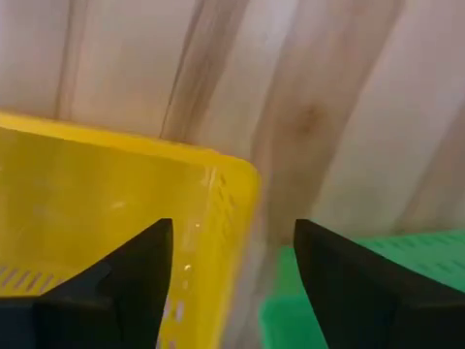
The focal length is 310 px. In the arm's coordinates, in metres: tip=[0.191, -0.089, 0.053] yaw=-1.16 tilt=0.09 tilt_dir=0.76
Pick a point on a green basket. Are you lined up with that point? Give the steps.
Green basket: pixel (461, 266)
Going straight down, the gripper lands at: (235, 232)
Error right in the picture ≈ 0.113 m
Error up in the picture ≈ -0.035 m
Picture right, in the arm's axes = (cos(yaw), sin(yaw)) = (cos(-1.16), sin(-1.16)) = (0.399, -0.917)
Picture up, in the arm's axes = (-sin(yaw), cos(yaw)) = (0.917, 0.399)
Move = error right · picture right + error up · picture up = 0.113 · (0.399, -0.917) + (-0.035) · (0.917, 0.399) = (0.013, -0.118) m
Goal = tip + move = (0.191, -0.089) + (0.013, -0.118) = (0.204, -0.207) m
Distance to move = √(0.013² + (-0.118)²) = 0.119 m
Lined up (within 0.02 m)? 0.119 ≥ 0.02, so no
